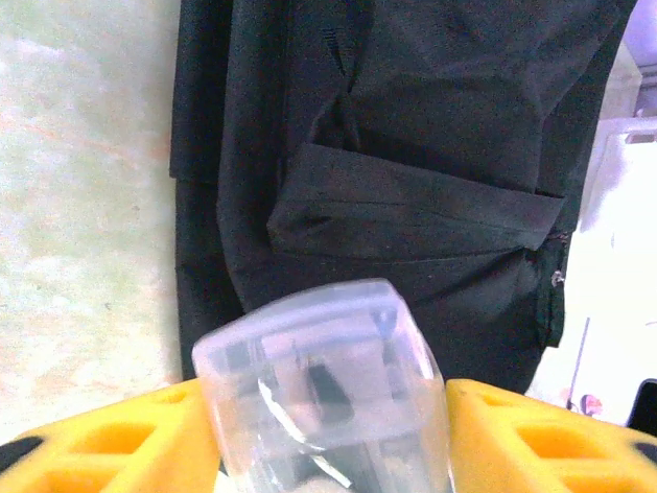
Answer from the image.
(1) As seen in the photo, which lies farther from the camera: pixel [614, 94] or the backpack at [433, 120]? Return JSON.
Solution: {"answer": "pixel [614, 94]"}
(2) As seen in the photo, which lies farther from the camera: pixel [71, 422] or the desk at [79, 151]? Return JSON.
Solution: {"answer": "desk at [79, 151]"}
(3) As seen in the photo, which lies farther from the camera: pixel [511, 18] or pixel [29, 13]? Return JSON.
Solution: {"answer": "pixel [511, 18]"}
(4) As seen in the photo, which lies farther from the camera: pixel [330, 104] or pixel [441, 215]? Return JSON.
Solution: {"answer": "pixel [441, 215]"}
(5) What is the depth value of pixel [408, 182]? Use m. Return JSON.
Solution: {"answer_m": 0.181}
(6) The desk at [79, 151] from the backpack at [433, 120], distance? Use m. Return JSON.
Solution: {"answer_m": 0.158}
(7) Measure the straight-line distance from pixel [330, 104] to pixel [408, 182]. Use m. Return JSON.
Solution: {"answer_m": 0.048}
